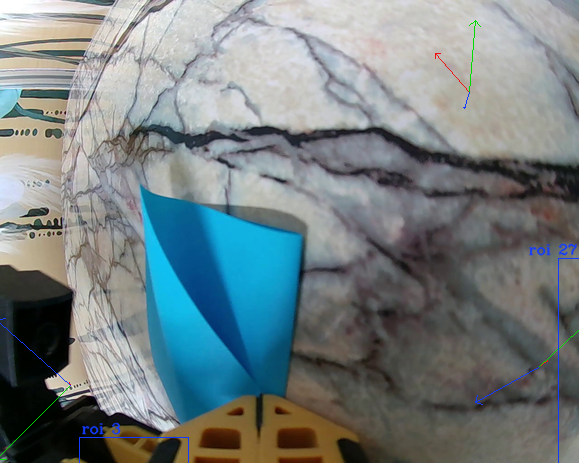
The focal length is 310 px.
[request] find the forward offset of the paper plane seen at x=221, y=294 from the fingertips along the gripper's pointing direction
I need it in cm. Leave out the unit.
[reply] 1.9
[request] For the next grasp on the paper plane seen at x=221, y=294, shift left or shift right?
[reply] left
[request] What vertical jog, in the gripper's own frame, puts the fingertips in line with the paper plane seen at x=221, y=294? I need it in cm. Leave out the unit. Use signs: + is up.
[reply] 2.4
